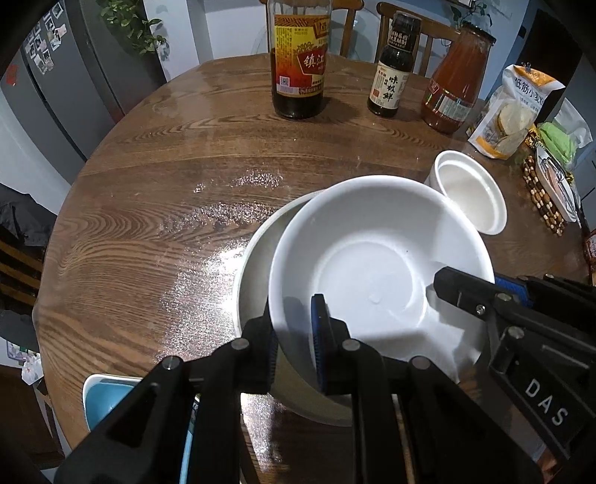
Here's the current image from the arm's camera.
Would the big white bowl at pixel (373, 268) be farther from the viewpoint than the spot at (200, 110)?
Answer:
No
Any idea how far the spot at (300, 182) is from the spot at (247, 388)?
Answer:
Approx. 185 mm
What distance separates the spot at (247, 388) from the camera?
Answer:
Approx. 66 mm
